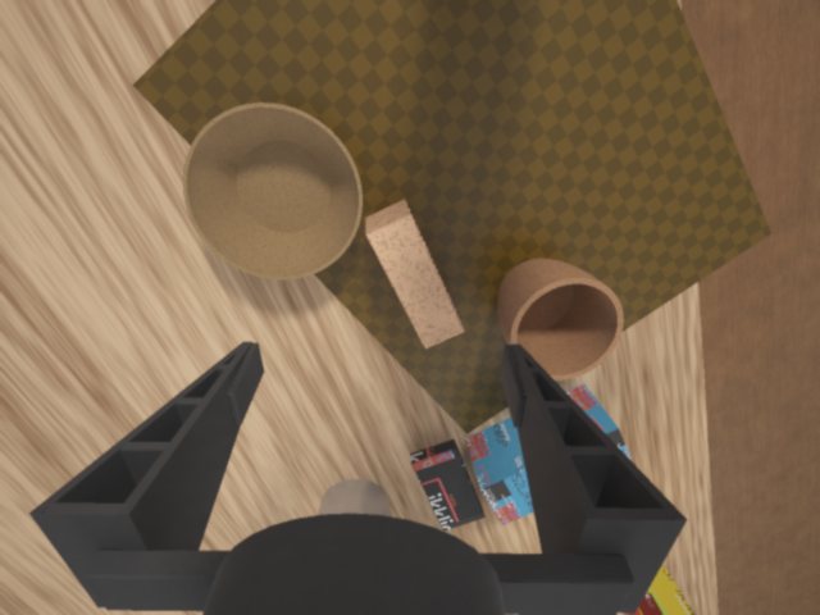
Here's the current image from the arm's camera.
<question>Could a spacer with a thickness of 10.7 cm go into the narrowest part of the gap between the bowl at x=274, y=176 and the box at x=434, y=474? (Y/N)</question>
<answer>Y</answer>
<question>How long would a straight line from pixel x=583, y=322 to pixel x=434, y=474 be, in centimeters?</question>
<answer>16.9 cm</answer>
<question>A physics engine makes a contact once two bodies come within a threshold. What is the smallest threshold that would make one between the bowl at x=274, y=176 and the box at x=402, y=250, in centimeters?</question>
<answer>0.5 cm</answer>
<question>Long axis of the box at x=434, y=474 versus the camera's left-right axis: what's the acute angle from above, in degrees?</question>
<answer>70°</answer>
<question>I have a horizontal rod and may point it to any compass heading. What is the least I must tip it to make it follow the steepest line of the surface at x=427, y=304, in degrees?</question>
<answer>0°</answer>
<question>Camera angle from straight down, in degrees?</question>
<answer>25°</answer>
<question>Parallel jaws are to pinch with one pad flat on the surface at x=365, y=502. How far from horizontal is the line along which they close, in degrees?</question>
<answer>9°</answer>
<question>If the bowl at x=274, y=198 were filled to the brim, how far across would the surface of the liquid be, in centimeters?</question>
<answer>8.9 cm</answer>
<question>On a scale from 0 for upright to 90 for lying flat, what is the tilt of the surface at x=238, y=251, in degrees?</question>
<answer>27°</answer>
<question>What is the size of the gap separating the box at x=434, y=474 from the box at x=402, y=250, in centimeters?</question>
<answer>11.2 cm</answer>
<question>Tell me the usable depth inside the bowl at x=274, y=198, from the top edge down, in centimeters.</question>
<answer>3.0 cm</answer>
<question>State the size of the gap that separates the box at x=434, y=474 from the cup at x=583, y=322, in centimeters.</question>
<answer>10.3 cm</answer>
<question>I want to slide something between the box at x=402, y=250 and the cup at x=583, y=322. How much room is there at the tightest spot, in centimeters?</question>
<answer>2.4 cm</answer>
